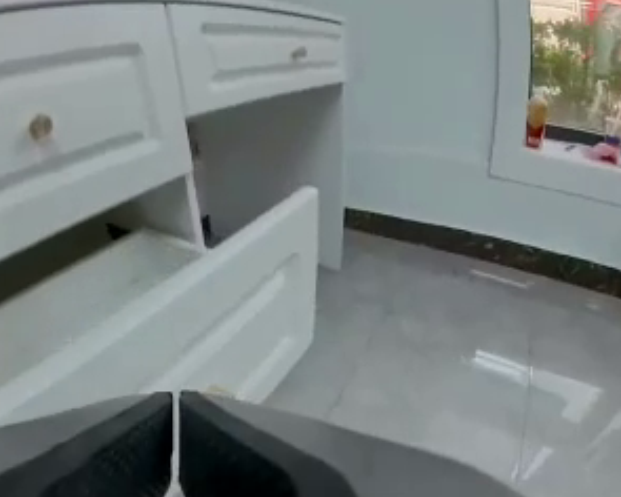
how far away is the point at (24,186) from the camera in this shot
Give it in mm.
Close to 205 millimetres.
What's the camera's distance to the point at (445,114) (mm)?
It's 1064 millimetres away.
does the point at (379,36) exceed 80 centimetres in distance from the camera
Yes.
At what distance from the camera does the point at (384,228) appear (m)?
It's 1.337 metres away.
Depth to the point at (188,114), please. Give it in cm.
Somewhere near 37.0 centimetres.
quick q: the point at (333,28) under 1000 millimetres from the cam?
Yes.
